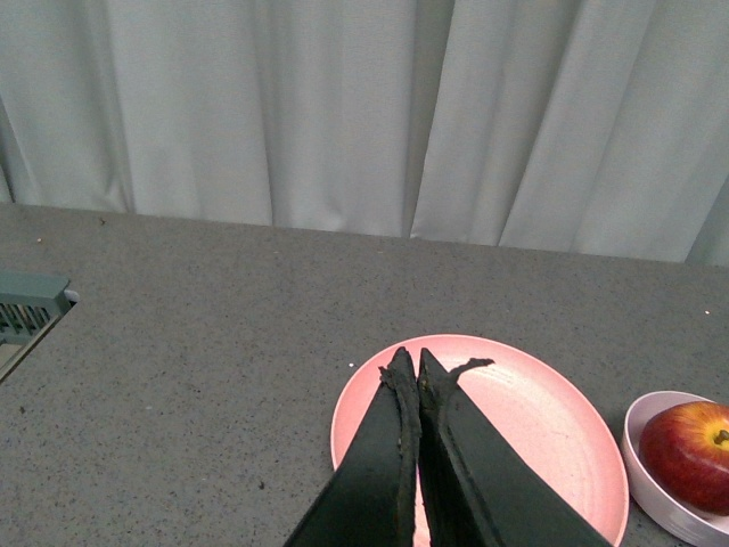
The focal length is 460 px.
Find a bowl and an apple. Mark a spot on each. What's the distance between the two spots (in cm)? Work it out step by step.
Bowl: pixel (689, 527), depth ≈ 31.1 cm
Apple: pixel (685, 439), depth ≈ 32.1 cm
Gap in the image plane ≈ 5.7 cm
Depth gap = 32.1 - 31.1 = 1.0 cm
Straight-line distance = √(gap in the image plane² + depth gap²) = √(5.7² + 1.0²) = 5.8 cm
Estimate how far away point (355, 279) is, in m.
0.573
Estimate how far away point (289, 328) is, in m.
0.494
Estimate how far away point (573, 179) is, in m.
0.578
